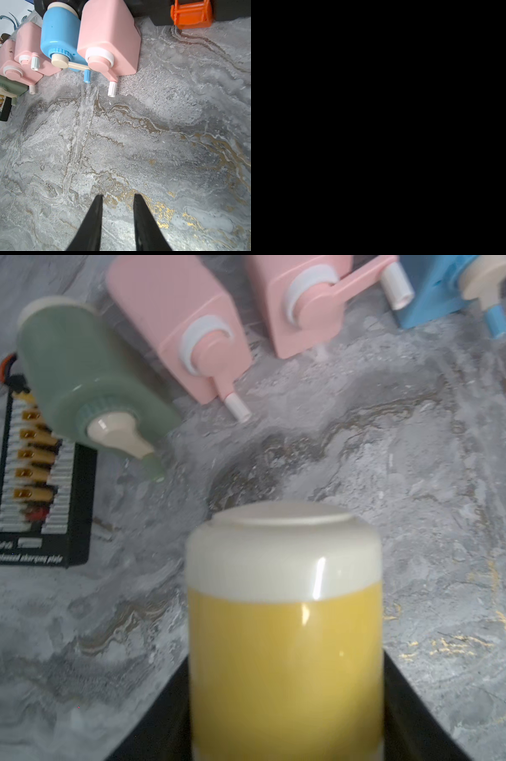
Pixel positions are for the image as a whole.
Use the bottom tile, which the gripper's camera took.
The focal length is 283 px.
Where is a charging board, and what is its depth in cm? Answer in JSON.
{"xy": [40, 483], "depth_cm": 22.1}
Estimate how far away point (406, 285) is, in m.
0.155
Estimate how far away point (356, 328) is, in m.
0.228
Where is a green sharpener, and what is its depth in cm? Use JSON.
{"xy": [88, 382], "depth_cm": 15.3}
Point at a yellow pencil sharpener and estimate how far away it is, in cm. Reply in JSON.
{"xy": [285, 627], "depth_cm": 5.9}
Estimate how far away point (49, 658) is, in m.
0.223
